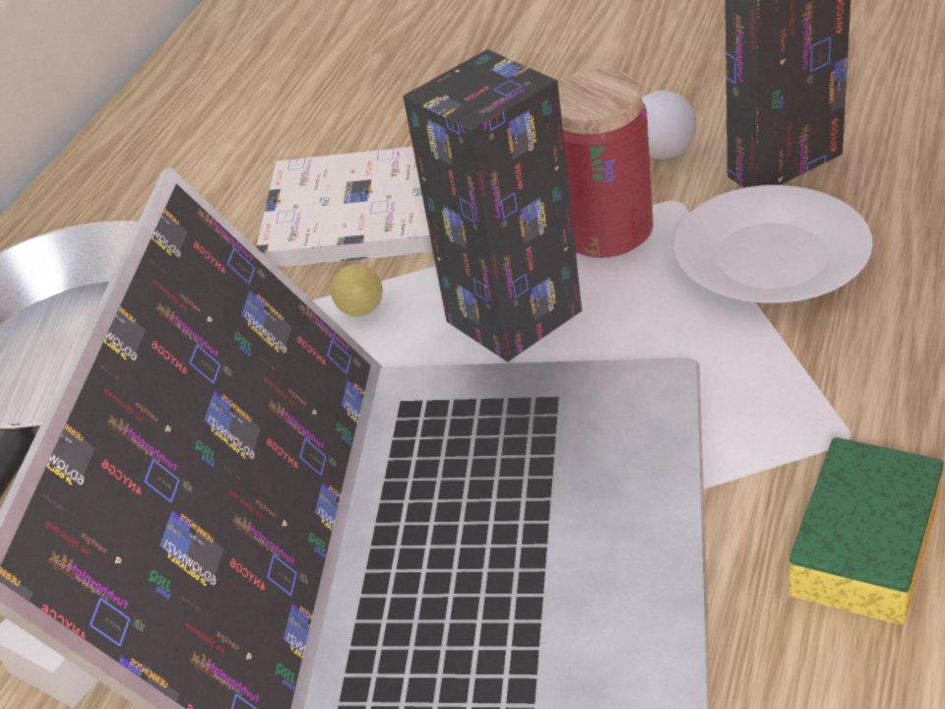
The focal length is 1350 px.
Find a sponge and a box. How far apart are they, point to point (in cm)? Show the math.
Sponge: at (866, 530), depth ≈ 77.2 cm
Box: at (496, 200), depth ≈ 89.0 cm
Gap in the image plane ≈ 29.1 cm
Depth gap = 89.0 - 77.2 = 11.8 cm
Straight-line distance = sqrt(gap in the image plane^2 + depth gap^2) = sqrt(29.1^2 + 11.8^2) = 31.4 cm
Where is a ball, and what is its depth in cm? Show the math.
Pixel: (356, 290)
Edges: (331, 290), (382, 290)
Size in the image = 382 - 331 = 51 px
Actual size ≈ 3.8 cm
Depth = focal length * actual size / size in the image = 1350 * 3.8 / 51 = 100.6 cm
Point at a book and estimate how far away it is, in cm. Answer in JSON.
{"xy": [345, 209], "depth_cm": 112.1}
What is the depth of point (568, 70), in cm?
127.5
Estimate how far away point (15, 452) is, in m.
0.91
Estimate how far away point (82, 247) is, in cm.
110.7
